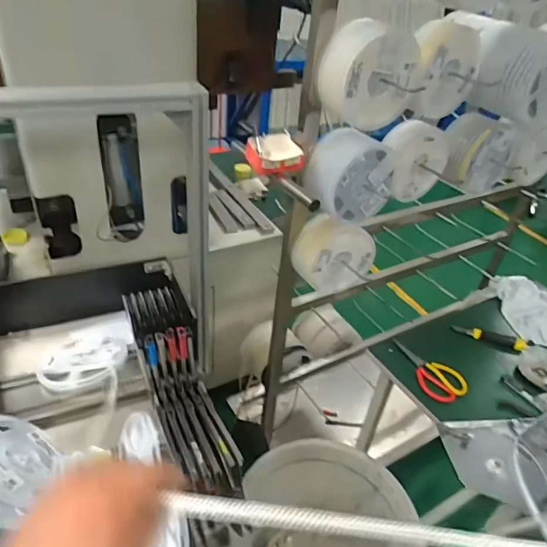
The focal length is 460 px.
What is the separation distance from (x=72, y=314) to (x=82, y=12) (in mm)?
791

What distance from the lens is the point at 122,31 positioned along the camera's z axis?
1.258 metres

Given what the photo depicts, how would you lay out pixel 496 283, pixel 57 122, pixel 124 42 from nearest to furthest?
pixel 57 122
pixel 124 42
pixel 496 283

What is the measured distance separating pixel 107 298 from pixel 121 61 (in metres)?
0.697

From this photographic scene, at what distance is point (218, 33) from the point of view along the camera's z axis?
123.4cm

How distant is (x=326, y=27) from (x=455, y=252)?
0.889 metres

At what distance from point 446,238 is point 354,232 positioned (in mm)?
664

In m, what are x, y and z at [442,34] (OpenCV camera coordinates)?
(0.325, -0.460, 0.880)

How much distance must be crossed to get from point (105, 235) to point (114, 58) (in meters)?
0.530

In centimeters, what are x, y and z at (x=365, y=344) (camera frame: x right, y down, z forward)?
(30.2, 23.4, 150.0)

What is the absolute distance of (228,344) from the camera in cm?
166.5

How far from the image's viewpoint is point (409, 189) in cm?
108.1

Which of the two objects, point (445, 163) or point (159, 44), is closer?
point (445, 163)

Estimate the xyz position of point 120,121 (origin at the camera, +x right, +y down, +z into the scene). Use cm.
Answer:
(-35.5, -35.2, 105.5)

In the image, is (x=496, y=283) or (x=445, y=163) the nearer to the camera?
(x=445, y=163)

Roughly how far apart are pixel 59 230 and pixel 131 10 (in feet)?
2.042

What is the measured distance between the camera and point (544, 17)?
3.629 ft

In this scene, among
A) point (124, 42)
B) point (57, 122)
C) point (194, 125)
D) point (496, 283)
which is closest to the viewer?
point (194, 125)

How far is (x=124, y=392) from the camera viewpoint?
920mm

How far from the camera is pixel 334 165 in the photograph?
0.892 meters

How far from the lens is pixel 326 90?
0.844 metres

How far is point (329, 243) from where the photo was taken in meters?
1.016

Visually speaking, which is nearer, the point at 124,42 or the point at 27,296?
the point at 27,296
